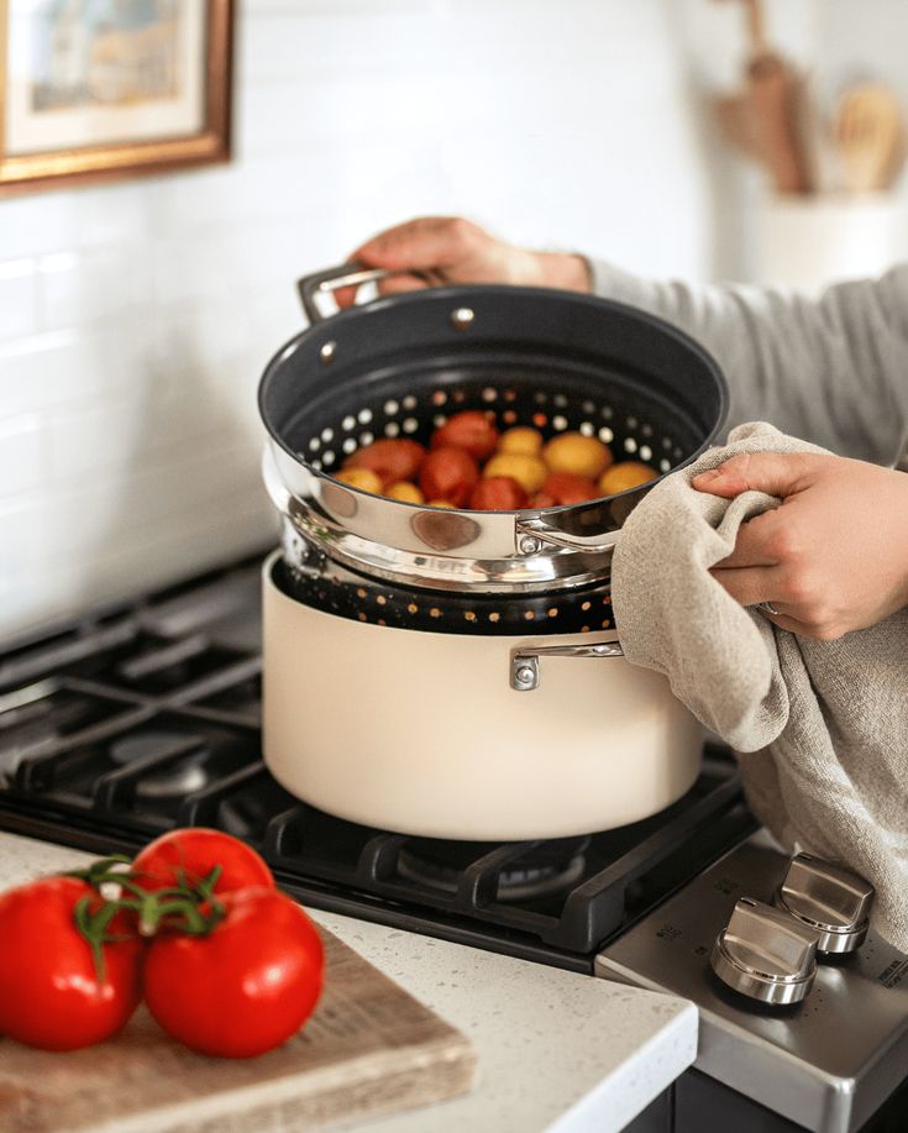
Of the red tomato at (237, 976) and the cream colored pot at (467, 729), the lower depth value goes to the red tomato.
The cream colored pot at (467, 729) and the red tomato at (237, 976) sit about 22.5 cm from each other.
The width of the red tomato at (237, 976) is 7.1 cm.
